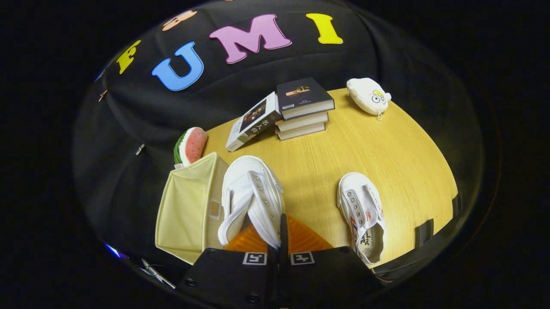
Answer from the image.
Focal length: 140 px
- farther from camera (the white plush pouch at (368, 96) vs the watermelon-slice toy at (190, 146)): The watermelon-slice toy
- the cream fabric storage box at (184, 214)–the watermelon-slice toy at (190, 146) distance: 363 mm
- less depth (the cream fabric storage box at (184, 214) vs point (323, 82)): The cream fabric storage box at (184, 214)
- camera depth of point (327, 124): 469 mm
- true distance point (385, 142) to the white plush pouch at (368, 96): 194 mm
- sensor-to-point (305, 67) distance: 599 mm
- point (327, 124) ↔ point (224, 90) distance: 583 mm
